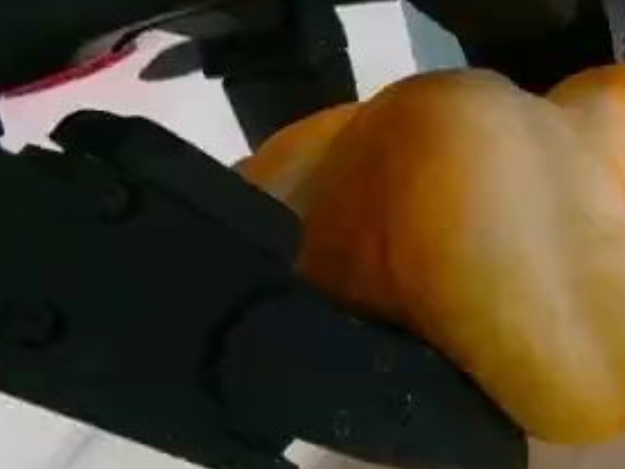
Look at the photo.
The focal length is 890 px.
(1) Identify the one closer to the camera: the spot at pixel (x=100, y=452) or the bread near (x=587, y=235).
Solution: The bread near (x=587, y=235)
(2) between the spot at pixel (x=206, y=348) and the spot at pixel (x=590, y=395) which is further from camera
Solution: The spot at pixel (x=590, y=395)
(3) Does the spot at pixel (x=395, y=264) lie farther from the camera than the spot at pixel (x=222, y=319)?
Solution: Yes
